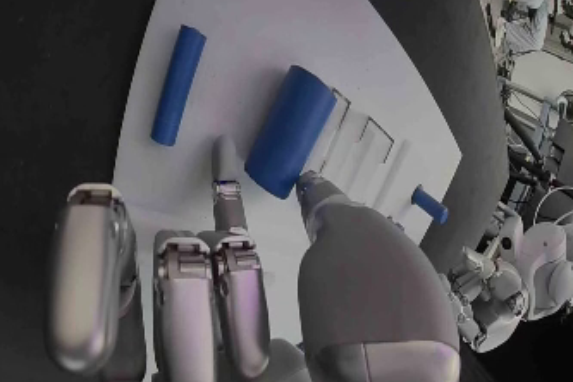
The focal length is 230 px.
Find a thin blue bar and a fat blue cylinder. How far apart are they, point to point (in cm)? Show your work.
Thin blue bar: pixel (178, 85), depth ≈ 10.3 cm
Fat blue cylinder: pixel (288, 131), depth ≈ 12.5 cm
Offset in the image plane ≈ 5.8 cm
Depth offset = 12.5 - 10.3 = 2.2 cm
Distance = sqrt(offset in the image plane^2 + depth offset^2) = sqrt(5.8^2 + 2.2^2) = 6.2 cm
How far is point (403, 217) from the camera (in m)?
0.247
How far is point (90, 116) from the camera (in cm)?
10.4
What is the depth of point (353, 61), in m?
0.151
